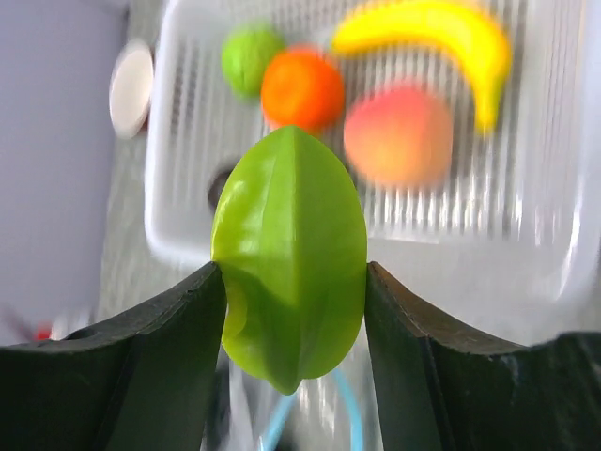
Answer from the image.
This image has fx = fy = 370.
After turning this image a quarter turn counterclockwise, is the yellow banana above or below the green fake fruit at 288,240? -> above
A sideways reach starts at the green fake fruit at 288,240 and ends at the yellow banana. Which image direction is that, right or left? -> right
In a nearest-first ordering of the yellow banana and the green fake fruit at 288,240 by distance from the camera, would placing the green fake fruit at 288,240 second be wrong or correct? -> wrong
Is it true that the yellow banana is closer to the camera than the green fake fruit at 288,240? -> no
